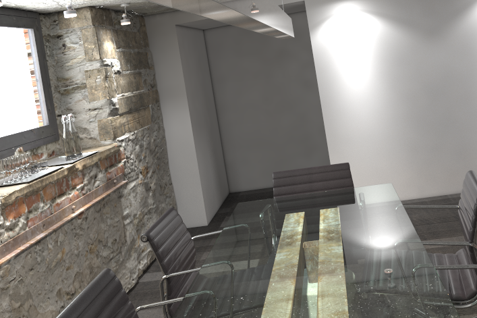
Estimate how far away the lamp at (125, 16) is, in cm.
478.3
